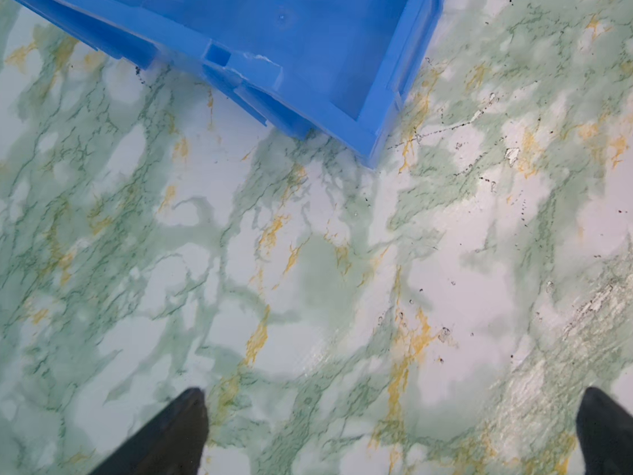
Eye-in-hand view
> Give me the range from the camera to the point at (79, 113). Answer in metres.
approximately 0.324m
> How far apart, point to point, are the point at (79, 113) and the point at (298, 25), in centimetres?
approximately 18.2cm
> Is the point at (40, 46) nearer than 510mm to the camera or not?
yes
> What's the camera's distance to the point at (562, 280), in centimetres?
approximately 22.8cm
